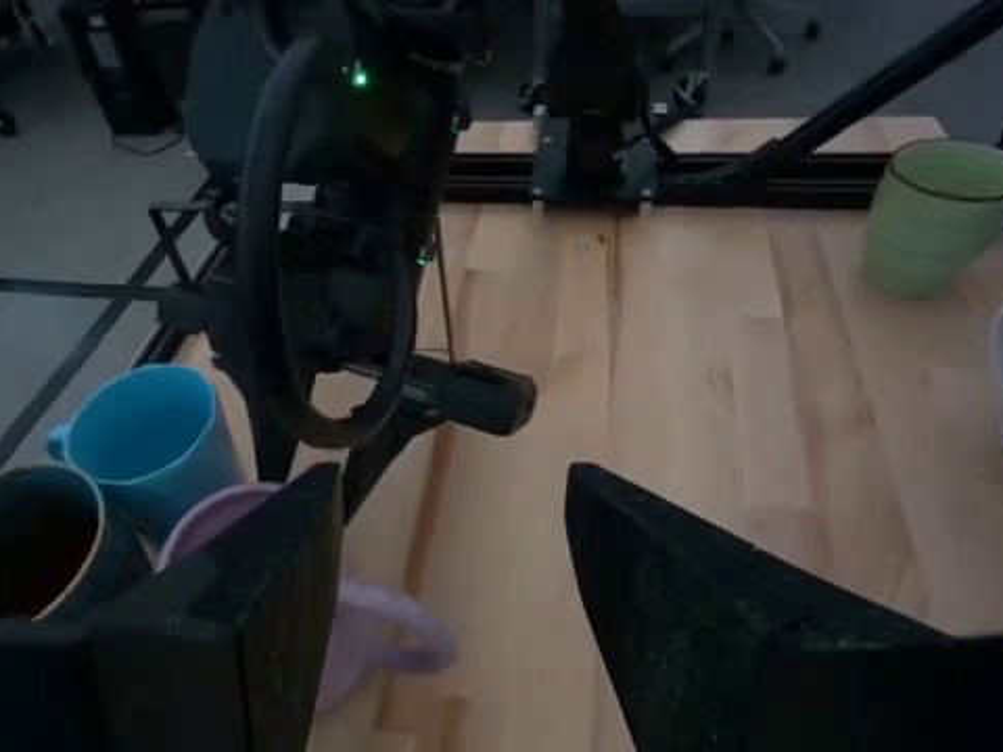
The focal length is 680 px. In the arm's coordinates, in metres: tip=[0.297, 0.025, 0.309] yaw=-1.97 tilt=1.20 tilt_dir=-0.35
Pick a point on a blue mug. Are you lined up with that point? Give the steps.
Blue mug: pixel (149, 443)
Where the gripper would land, going straight down: below the image
Gap right in the image: about -0.195 m
Gap up in the image: about 0.220 m
Image right, in the arm's axes = (cos(yaw), sin(yaw)) = (cos(-1.97), sin(-1.97)) = (-0.389, -0.921)
Image up, in the arm's axes = (-sin(yaw), cos(yaw)) = (0.921, -0.389)
Move = gap right * image right + gap up * image up = -0.195 * (-0.389, -0.921) + 0.220 * (0.921, -0.389) = (0.278, 0.094) m
New position = tip + move = (0.297, 0.025) + (0.278, 0.094) = (0.575, 0.119) m
Distance to move = sqrt(0.278^2 + 0.094^2) = 0.293 m
Lined up (within 0.02 m)? 0.293 >= 0.02, so no
